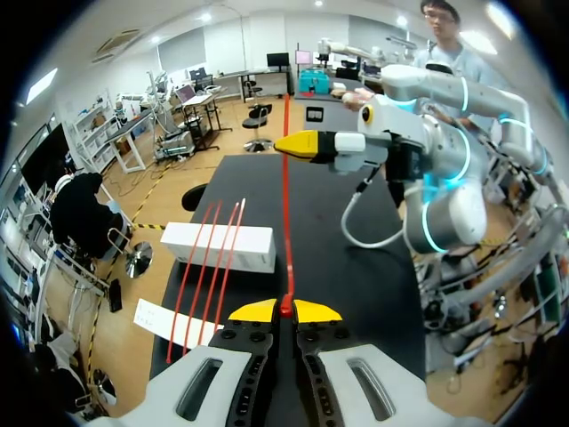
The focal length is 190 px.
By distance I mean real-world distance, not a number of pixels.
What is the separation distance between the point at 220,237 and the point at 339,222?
1.120ft

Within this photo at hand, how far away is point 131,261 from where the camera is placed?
1.241 metres

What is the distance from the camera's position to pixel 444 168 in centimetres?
19.8

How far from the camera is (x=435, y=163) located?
0.202 meters

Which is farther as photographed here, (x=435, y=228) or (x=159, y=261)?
(x=159, y=261)

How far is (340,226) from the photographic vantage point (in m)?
0.541

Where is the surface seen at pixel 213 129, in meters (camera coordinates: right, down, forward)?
(-1.326, -1.610, 2.882)

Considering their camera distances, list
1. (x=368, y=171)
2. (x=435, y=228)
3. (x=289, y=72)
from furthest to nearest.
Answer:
1. (x=289, y=72)
2. (x=368, y=171)
3. (x=435, y=228)

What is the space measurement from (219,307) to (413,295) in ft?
1.533

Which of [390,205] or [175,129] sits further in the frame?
[175,129]

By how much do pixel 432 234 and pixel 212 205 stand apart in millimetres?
621

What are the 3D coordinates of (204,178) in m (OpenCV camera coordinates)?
(-0.988, -0.488, 2.010)

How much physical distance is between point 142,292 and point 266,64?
16.878ft

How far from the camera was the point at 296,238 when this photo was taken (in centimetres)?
51.8

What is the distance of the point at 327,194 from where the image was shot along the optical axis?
0.627m

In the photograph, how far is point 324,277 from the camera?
1.459 feet

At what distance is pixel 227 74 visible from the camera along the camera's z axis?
3.641 m

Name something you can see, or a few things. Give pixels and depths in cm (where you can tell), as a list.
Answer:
- block (218, 248): 37.5 cm
- tape (286, 223)
